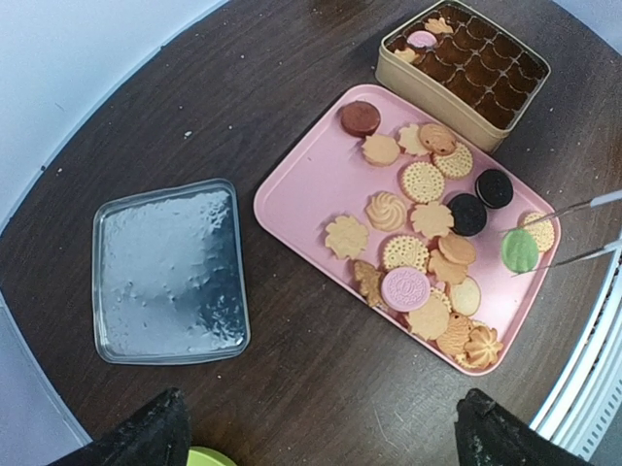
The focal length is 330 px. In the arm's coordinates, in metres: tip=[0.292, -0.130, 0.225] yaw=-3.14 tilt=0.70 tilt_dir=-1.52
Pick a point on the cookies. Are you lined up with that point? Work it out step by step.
Cookies: at (425, 181)
Going straight down, the gripper lands at: (331, 359)
Gap right in the image ≈ 0.099 m
Gap up in the image ≈ 0.178 m
Image right, in the arm's axes = (cos(yaw), sin(yaw)) = (cos(-3.14), sin(-3.14)) = (-1.000, -0.002)
Image up, in the arm's axes = (-sin(yaw), cos(yaw)) = (0.002, -1.000)
Move = gap right × image right + gap up × image up = 0.099 × (-1.000, -0.002) + 0.178 × (0.002, -1.000) = (-0.099, -0.178) m
Goal = tip + move = (0.292, -0.130) + (-0.099, -0.178) = (0.193, -0.308) m
Length of the move = √((-0.099)² + (-0.178)²) = 0.204 m
Lined up (within 0.02 m)? 0.204 ≥ 0.02, so no
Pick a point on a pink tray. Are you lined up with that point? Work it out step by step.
Pink tray: at (311, 185)
Going straight down, the gripper lands at: (331, 359)
Gap right in the image ≈ -0.022 m
Gap up in the image ≈ 0.175 m
Image right, in the arm's axes = (cos(yaw), sin(yaw)) = (cos(-3.14), sin(-3.14)) = (-1.000, -0.002)
Image up, in the arm's axes = (-sin(yaw), cos(yaw)) = (0.002, -1.000)
Move = gap right × image right + gap up × image up = -0.022 × (-1.000, -0.002) + 0.175 × (0.002, -1.000) = (0.022, -0.175) m
Goal = tip + move = (0.292, -0.130) + (0.022, -0.175) = (0.314, -0.305) m
Length of the move = √(0.022² + (-0.175)²) = 0.176 m
Lined up (within 0.02 m)? 0.176 ≥ 0.02, so no
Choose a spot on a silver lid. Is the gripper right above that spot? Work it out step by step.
Silver lid: at (170, 273)
Going straight down, the gripper lands at: (331, 359)
Gap right in the image ≈ -0.170 m
Gap up in the image ≈ 0.081 m
Image right, in the arm's axes = (cos(yaw), sin(yaw)) = (cos(-3.14), sin(-3.14)) = (-1.000, -0.002)
Image up, in the arm's axes = (-sin(yaw), cos(yaw)) = (0.002, -1.000)
Move = gap right × image right + gap up × image up = -0.170 × (-1.000, -0.002) + 0.081 × (0.002, -1.000) = (0.170, -0.081) m
Goal = tip + move = (0.292, -0.130) + (0.170, -0.081) = (0.462, -0.211) m
Length of the move = √(0.170² + (-0.081)²) = 0.188 m
Lined up (within 0.02 m)? 0.188 ≥ 0.02, so no
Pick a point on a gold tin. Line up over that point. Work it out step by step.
Gold tin: at (437, 97)
Going straight down, the gripper lands at: (331, 359)
Gap right in the image ≈ 0.120 m
Gap up in the image ≈ 0.271 m
Image right, in the arm's axes = (cos(yaw), sin(yaw)) = (cos(-3.14), sin(-3.14)) = (-1.000, -0.002)
Image up, in the arm's axes = (-sin(yaw), cos(yaw)) = (0.002, -1.000)
Move = gap right × image right + gap up × image up = 0.120 × (-1.000, -0.002) + 0.271 × (0.002, -1.000) = (-0.119, -0.271) m
Goal = tip + move = (0.292, -0.130) + (-0.119, -0.271) = (0.173, -0.401) m
Length of the move = √((-0.119)² + (-0.271)²) = 0.296 m
Already lined up (within 0.02 m)? 0.296 ≥ 0.02, so no
